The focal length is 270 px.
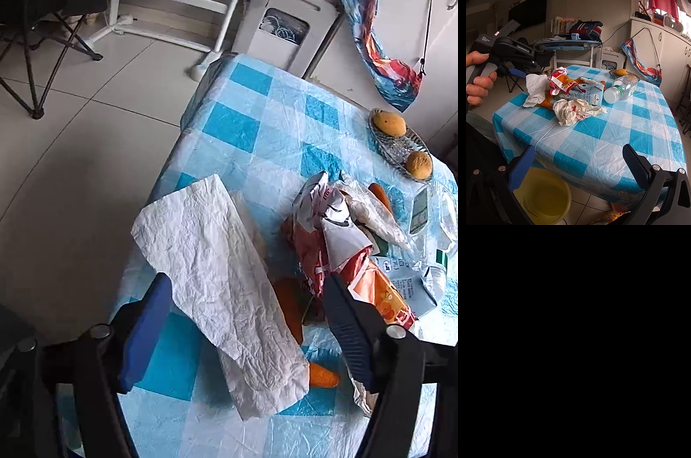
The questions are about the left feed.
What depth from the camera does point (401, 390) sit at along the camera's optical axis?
0.048m

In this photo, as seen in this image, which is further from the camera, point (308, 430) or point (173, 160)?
point (173, 160)

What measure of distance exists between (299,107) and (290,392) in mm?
331

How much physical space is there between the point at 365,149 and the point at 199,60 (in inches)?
40.74

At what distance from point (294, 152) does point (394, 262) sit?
0.158m

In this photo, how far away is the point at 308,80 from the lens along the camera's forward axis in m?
1.106

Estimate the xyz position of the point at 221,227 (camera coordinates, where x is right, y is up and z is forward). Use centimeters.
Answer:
(-0.5, 0.2, 18.9)

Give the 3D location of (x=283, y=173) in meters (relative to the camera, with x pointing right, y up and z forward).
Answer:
(0.054, 0.055, 0.266)

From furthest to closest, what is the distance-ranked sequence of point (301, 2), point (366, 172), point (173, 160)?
point (301, 2) > point (366, 172) > point (173, 160)

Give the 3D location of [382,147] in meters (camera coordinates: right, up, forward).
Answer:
(0.222, 0.114, 0.337)

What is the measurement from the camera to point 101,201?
25.74 inches

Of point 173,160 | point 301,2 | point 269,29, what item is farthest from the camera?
point 269,29

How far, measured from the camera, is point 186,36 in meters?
1.135

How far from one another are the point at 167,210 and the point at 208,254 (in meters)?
0.040

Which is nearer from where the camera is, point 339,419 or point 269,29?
point 339,419

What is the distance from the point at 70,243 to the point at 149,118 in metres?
0.484

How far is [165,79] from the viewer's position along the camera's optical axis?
944 mm

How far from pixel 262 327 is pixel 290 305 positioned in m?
0.030

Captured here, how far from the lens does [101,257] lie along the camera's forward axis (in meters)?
0.592

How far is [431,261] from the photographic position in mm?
221

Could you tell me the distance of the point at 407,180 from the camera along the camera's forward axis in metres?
0.344

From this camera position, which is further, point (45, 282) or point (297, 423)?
point (45, 282)

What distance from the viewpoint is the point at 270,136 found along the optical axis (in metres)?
0.288
